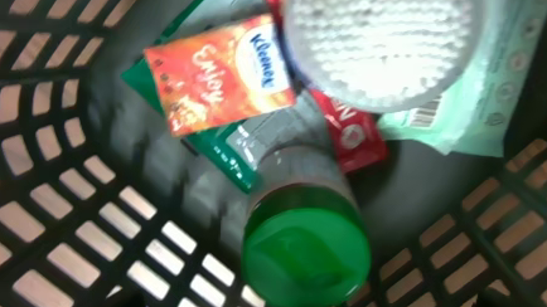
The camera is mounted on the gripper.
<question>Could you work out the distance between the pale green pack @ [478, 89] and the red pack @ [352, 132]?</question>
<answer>7.8 cm</answer>
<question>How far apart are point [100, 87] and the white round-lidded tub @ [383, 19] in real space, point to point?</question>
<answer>19.1 cm</answer>
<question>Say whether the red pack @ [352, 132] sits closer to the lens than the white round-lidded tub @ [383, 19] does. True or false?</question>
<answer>false</answer>
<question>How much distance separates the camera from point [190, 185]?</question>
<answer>29.5 cm</answer>
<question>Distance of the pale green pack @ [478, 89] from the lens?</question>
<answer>23.2 cm</answer>
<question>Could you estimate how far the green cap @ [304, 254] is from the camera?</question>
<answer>20.5 cm</answer>
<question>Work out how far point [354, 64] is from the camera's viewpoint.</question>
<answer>16.9 cm</answer>
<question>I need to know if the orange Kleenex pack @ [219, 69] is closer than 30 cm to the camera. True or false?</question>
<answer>true</answer>
